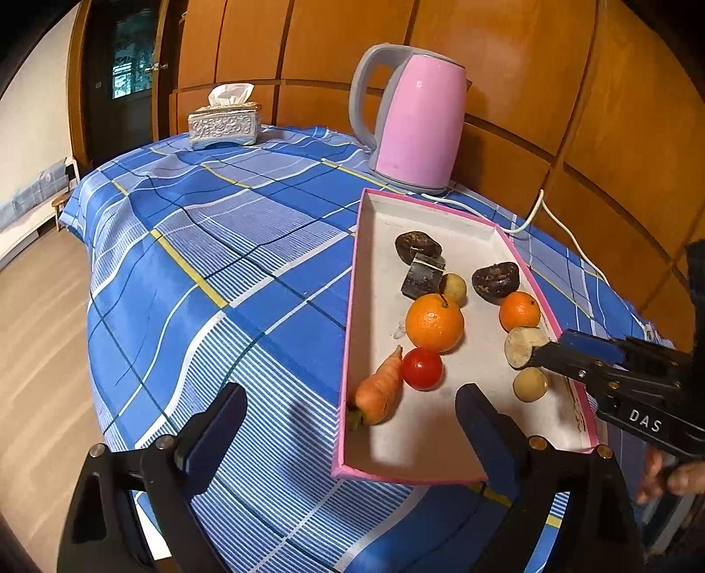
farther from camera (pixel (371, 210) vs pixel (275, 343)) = Pixel (371, 210)
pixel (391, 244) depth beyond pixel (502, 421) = 8 in
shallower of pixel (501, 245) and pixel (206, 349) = Pixel (206, 349)
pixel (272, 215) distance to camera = 11 in
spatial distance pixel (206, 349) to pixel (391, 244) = 8 in
